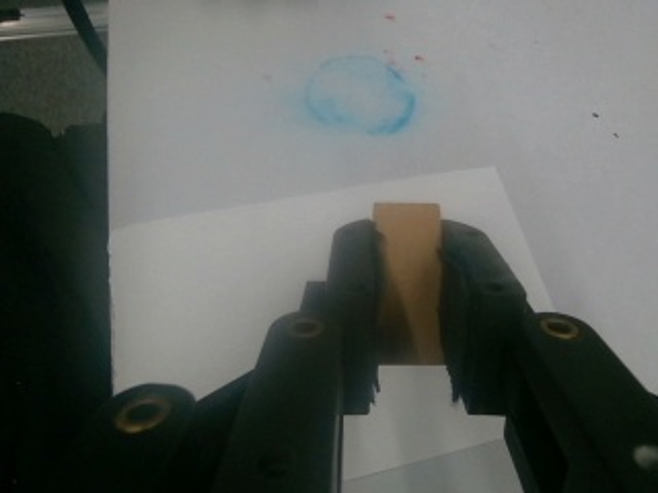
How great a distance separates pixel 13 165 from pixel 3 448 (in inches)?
4.69

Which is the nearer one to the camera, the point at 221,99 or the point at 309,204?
the point at 309,204

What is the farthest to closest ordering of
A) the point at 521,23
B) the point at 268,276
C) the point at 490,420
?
the point at 521,23
the point at 268,276
the point at 490,420

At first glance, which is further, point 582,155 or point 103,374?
point 582,155

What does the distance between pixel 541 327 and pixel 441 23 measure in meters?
0.191

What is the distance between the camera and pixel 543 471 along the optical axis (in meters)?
0.061

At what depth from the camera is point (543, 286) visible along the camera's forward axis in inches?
6.24

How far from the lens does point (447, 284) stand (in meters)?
0.091

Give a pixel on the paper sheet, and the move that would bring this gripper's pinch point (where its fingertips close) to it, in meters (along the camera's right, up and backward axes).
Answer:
[243, 278], offset (-0.049, -0.005, -0.051)

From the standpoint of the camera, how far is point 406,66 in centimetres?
20.3

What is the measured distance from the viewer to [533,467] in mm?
64

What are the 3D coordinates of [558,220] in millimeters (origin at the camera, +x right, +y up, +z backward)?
(91, 10, -170)

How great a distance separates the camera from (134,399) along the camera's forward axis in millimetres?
64

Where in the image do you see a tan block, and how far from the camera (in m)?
(408, 278), 0.098 m

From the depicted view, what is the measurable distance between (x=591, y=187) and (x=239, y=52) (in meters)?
0.165

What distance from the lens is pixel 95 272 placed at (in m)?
0.172

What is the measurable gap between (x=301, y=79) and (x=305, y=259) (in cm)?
8.7

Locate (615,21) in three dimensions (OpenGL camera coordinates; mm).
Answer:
(149, 117, -217)

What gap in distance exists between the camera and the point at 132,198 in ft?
0.575
